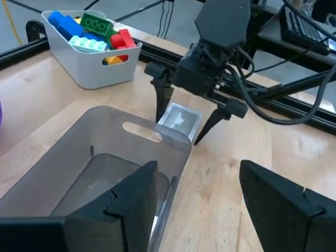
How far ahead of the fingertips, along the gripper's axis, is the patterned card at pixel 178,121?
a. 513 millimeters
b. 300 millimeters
b.
